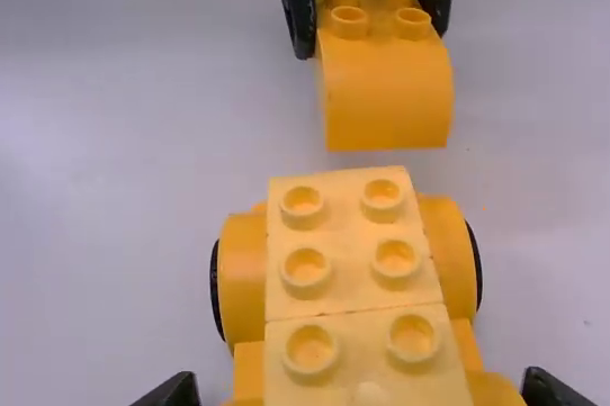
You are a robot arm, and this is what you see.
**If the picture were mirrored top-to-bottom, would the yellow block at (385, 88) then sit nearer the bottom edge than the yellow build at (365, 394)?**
Yes.

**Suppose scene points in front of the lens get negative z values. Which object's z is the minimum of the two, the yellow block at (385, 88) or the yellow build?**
The yellow block.

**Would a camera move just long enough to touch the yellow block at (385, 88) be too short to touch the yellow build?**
No.

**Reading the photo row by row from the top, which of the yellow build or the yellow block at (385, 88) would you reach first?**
The yellow block.

